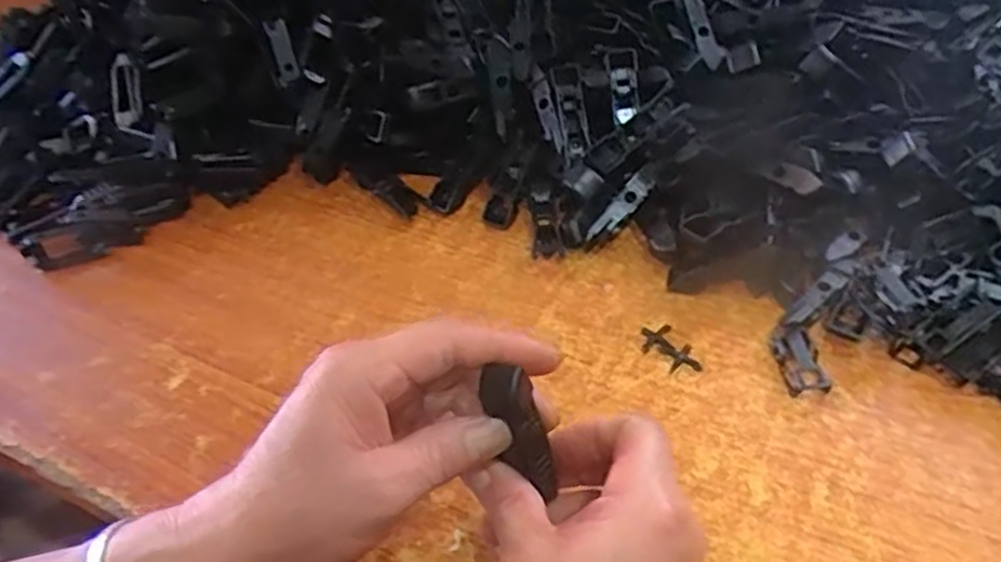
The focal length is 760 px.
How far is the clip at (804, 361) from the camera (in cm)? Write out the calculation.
Edge pixels: (780, 326), (809, 390)
Real size ≈ 3.6 cm
Size in the image = √((809 − 780)² + (390 − 326)²) = 70 px
Distance = focal length × real size ÷ size in the image = 760 × 3.6 ÷ 70 = 39.1 cm
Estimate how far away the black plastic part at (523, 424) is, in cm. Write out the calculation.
Edge pixels: (499, 363), (545, 503)
Real size ≈ 6.1 cm
Size in the image = √((545 − 499)² + (503 − 363)²) = 147 px
Distance = focal length × real size ÷ size in the image = 760 × 6.1 ÷ 147 = 31.5 cm
